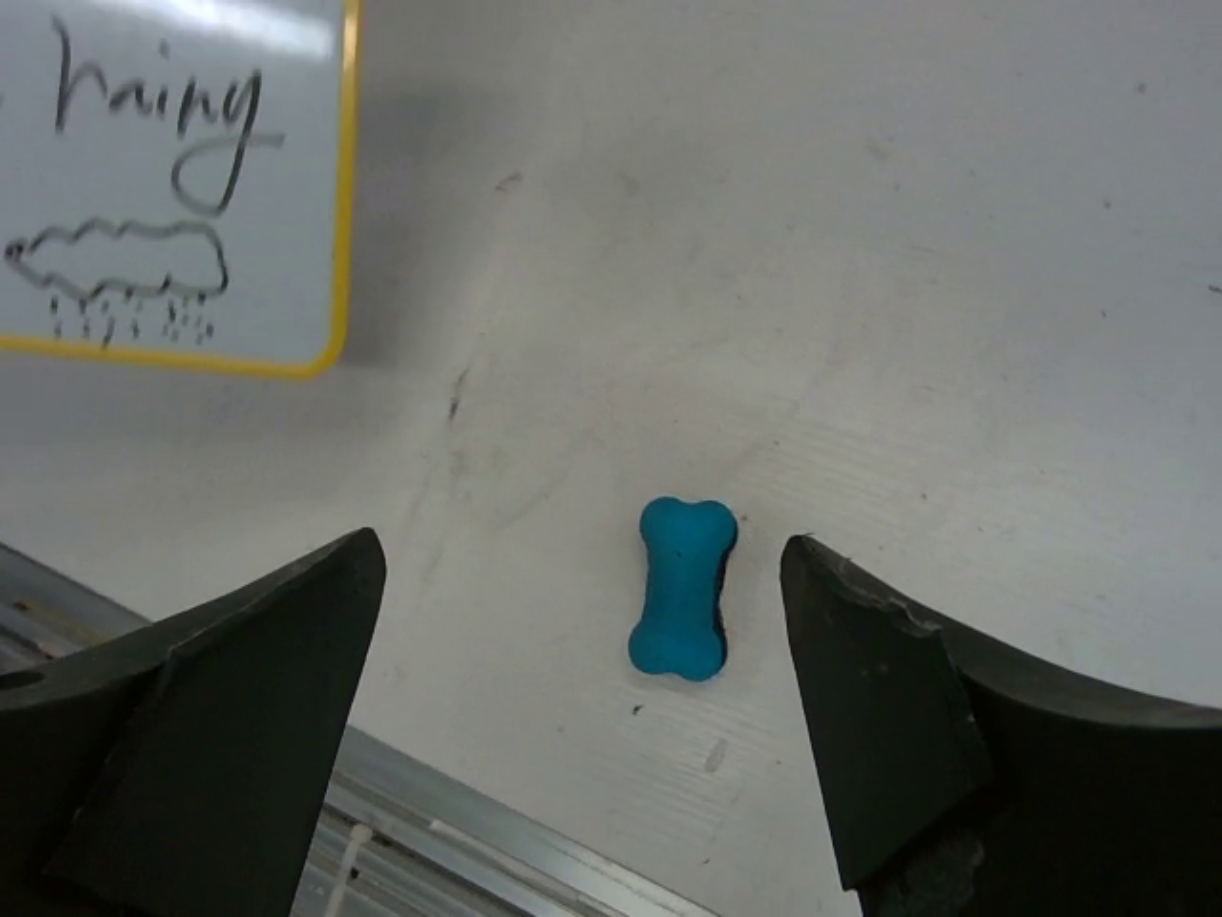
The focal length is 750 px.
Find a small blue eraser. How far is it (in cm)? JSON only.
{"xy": [676, 639], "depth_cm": 29.8}
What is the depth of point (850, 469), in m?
0.31
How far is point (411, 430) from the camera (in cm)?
36.7
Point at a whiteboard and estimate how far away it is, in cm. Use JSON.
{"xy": [180, 132], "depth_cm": 25.9}
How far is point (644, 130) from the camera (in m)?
0.36
